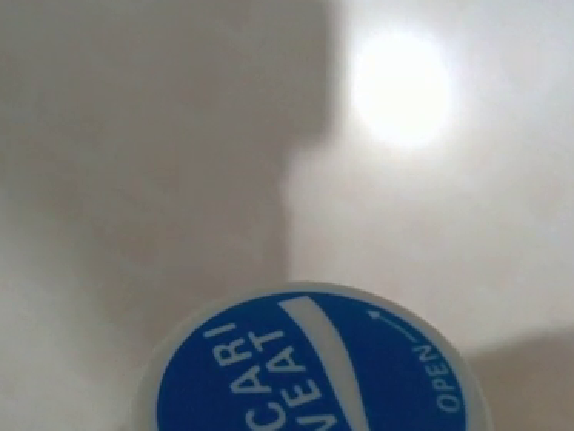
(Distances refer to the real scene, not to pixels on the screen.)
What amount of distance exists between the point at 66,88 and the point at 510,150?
233mm

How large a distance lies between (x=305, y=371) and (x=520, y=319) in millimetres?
309

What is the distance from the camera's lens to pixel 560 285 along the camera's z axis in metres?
0.340

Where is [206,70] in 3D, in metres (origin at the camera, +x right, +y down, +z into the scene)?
(-0.041, -0.073, 0.315)

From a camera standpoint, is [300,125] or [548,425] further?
[548,425]

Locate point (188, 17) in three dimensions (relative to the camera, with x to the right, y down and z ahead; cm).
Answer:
(-4.9, -9.6, 30.8)

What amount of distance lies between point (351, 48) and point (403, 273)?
0.411 feet

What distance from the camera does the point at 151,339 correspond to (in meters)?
0.371

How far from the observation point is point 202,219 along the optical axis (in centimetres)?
34.2

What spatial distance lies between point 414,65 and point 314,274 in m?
0.124

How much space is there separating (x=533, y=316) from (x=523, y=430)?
0.081 meters

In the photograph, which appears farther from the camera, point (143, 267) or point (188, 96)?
point (143, 267)

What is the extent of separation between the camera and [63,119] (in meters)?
0.329

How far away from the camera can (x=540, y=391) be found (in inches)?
14.27

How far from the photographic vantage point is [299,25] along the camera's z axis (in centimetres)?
30.6

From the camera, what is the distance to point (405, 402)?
0.070m

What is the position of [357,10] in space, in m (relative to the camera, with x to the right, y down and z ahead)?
(0.034, -0.098, 0.302)

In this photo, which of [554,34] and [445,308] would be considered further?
[445,308]

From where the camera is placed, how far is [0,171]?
341mm

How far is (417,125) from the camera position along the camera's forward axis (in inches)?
12.52

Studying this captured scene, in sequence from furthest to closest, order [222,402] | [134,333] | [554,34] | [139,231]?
[134,333] > [139,231] > [554,34] > [222,402]

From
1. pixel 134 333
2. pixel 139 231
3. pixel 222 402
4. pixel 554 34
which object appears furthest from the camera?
pixel 134 333

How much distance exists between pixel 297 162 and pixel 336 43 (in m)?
0.062
